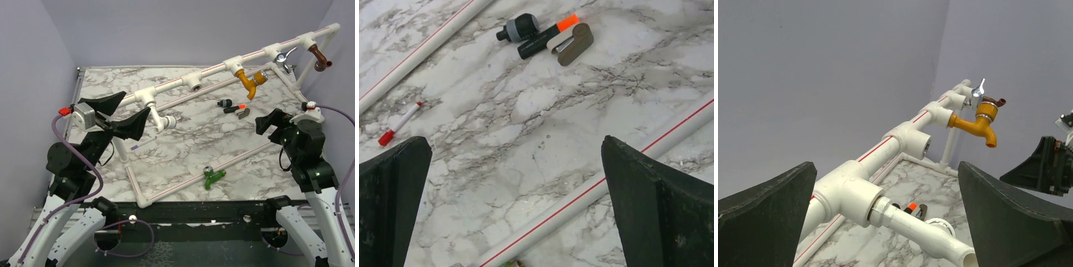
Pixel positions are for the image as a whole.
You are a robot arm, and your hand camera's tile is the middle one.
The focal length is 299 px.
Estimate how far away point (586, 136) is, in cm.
39.9
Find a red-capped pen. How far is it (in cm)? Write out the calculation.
Location: (387, 138)
Opposite edges: (380, 144), (421, 102)
Span in the image = √((421 - 380)² + (144 - 102)²) = 59 px
Physical span ≈ 10.5 cm
Depth = focal length × physical span / span in the image = 299 × 10.5 / 59 = 53.2 cm
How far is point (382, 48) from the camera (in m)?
0.64
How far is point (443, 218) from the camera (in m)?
0.44
